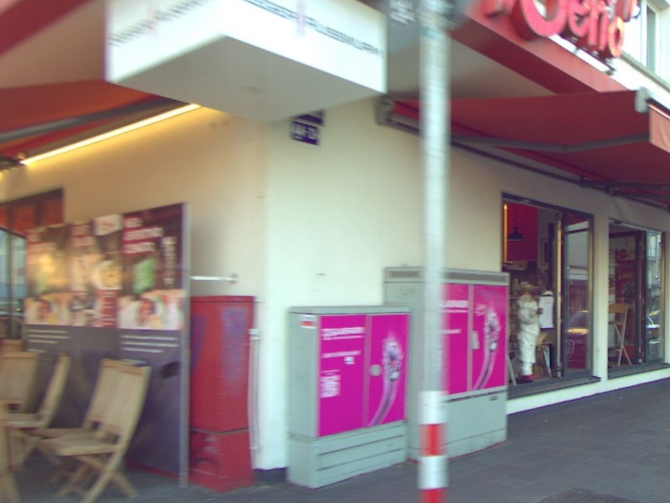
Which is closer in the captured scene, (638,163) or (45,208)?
(638,163)

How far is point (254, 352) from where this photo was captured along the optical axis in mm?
5488

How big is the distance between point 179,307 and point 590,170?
19.8 feet

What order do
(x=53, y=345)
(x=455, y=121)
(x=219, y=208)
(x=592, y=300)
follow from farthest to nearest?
(x=592, y=300) > (x=53, y=345) > (x=219, y=208) > (x=455, y=121)

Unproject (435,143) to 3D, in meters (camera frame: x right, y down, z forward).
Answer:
(0.34, -0.34, 2.26)

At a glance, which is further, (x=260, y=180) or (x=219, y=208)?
(x=219, y=208)

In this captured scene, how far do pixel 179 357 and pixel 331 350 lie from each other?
3.94ft

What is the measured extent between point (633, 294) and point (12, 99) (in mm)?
10066

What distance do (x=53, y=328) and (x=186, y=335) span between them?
235cm

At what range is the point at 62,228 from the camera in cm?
727

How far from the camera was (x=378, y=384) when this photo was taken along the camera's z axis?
5.77m

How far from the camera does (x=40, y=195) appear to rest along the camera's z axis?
890 cm

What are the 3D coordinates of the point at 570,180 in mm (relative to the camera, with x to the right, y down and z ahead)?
(3183, -933, 8983)

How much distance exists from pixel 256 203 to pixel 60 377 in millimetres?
2983

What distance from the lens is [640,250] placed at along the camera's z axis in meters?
11.2

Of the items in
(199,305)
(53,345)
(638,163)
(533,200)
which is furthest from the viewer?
(533,200)

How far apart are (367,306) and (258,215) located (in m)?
1.12

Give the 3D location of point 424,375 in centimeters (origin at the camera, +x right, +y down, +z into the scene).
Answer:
(80, 106, 597)

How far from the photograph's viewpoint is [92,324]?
6701 millimetres

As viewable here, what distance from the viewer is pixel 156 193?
6.79 meters

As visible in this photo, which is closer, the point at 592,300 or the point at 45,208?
the point at 45,208

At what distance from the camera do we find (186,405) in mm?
5633

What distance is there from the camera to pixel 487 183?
25.1 feet
